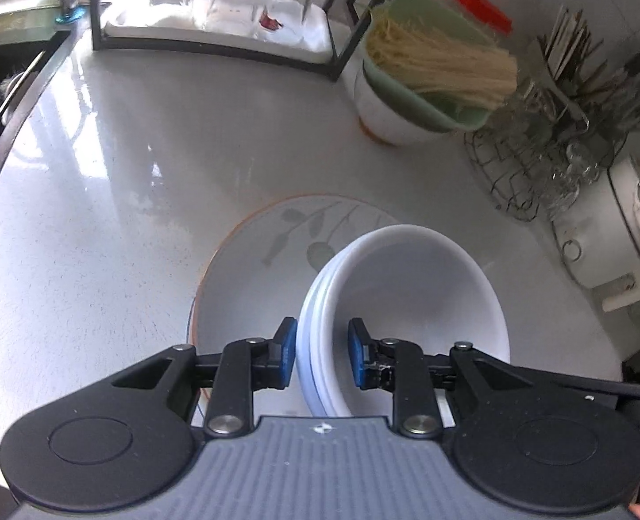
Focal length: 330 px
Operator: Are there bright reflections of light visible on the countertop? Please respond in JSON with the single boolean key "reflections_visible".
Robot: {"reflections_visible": true}
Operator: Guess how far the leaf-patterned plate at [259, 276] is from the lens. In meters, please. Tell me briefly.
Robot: The depth is 0.217 m.
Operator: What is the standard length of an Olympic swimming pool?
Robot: 50 metres
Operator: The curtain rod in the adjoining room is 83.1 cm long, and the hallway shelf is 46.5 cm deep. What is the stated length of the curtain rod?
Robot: 83.1 cm
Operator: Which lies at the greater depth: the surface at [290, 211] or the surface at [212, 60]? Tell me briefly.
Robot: My answer is the surface at [212, 60].
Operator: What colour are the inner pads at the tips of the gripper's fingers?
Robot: Blue
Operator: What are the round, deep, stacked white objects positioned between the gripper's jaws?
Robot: Bowls
